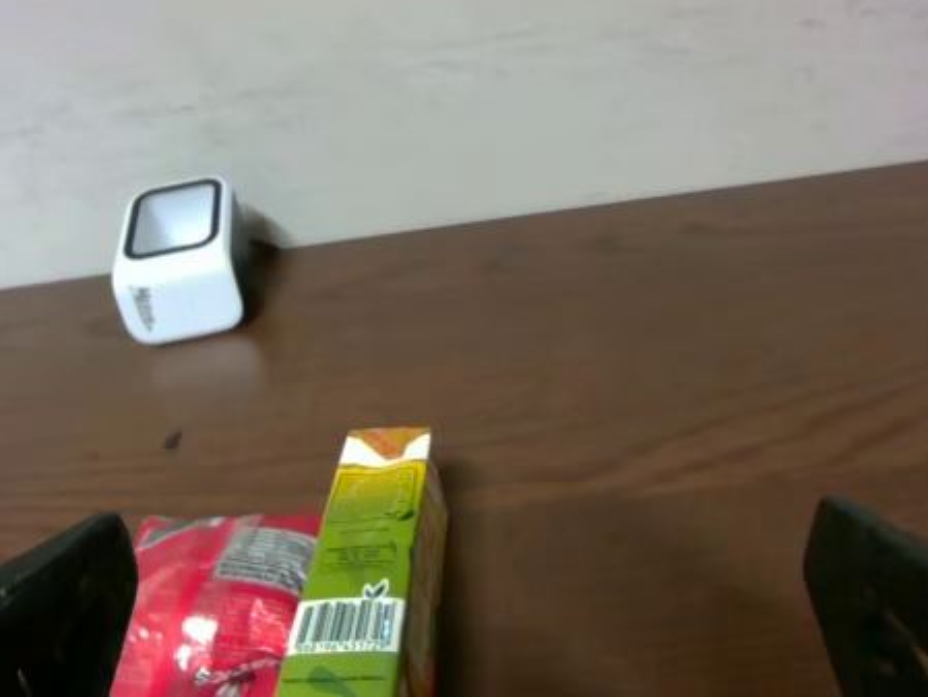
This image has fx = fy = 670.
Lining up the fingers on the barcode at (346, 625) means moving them thirty-six millimetres left and one hundred seven millimetres down.
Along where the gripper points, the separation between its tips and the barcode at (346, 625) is eighty-three millimetres.
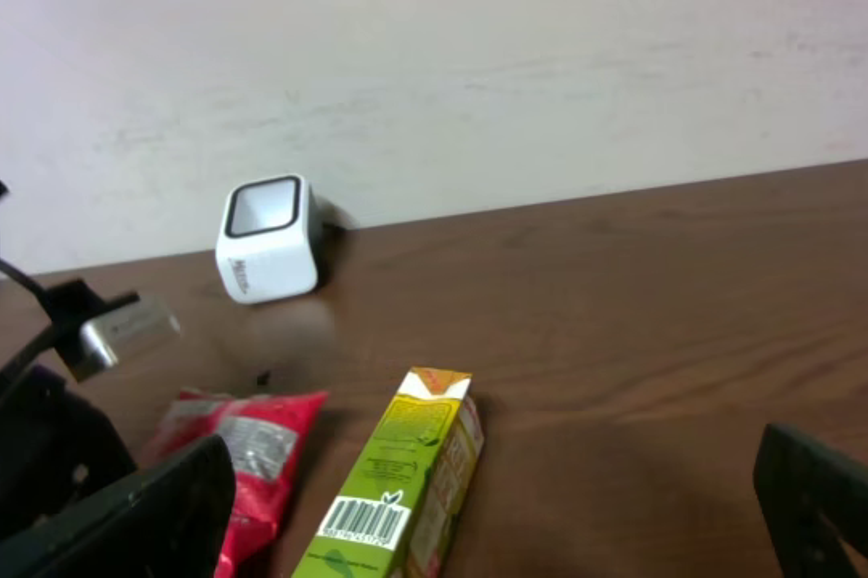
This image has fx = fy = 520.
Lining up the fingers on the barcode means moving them fifty-one millimetres left and one hundred nine millimetres down.
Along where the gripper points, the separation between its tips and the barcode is eighty-five millimetres.
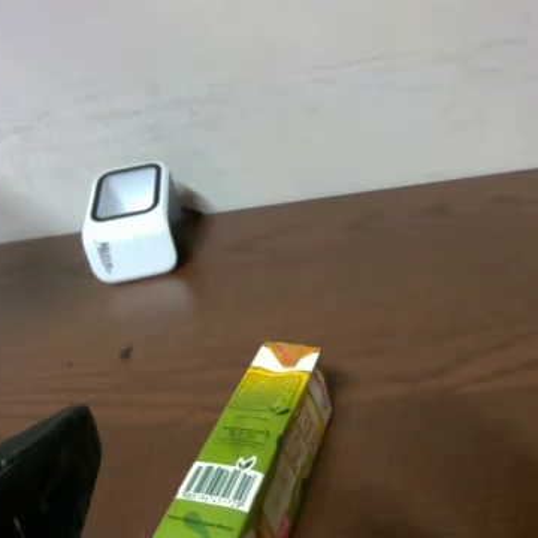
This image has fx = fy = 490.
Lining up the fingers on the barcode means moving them fifty-one millimetres left and one hundred nine millimetres down.
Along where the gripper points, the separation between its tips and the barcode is eighty-five millimetres.
